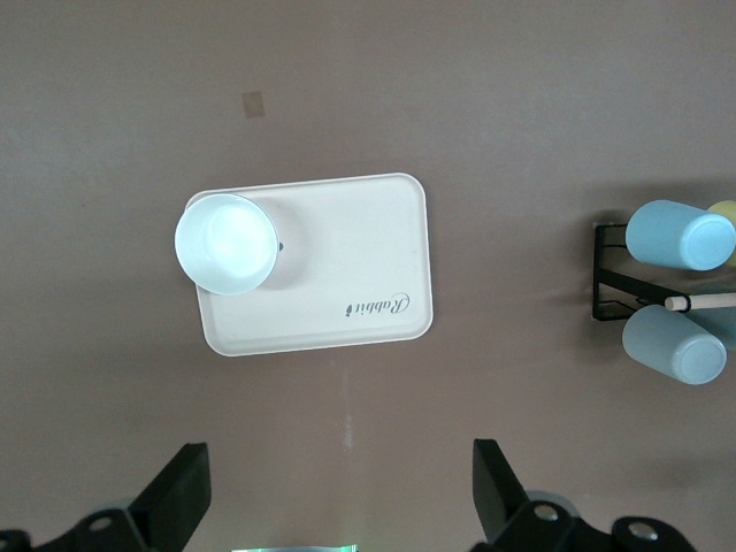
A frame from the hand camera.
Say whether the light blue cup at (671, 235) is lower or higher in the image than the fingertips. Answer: Higher.
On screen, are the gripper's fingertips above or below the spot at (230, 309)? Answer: Below.
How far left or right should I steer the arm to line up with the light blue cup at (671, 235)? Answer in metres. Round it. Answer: 0.32 metres right.
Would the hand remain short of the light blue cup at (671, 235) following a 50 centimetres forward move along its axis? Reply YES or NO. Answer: NO.
